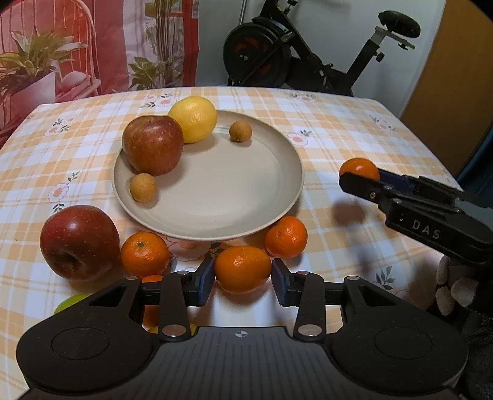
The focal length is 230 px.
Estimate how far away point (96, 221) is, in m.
0.140
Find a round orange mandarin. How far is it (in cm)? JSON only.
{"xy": [242, 273], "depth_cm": 13.9}
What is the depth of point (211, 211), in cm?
21.3
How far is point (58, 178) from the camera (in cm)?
22.0
